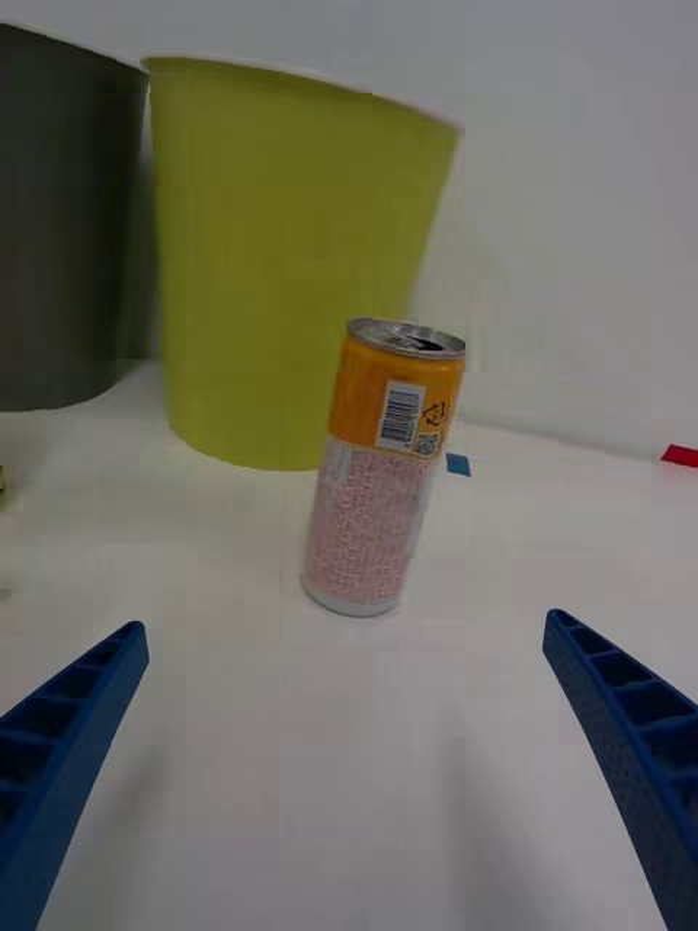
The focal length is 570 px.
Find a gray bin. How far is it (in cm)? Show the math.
Location: (60, 220)
Endpoints: (78, 47), (78, 403)
Span in pixels = 403 - 47 = 356 px
Physical span: about 22.6 cm
Depth = focal length * physical span / span in pixels = 570 * 22.6 / 356 = 36.2 cm
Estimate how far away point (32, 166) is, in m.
0.33
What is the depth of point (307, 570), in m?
0.28
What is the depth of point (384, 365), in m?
0.22
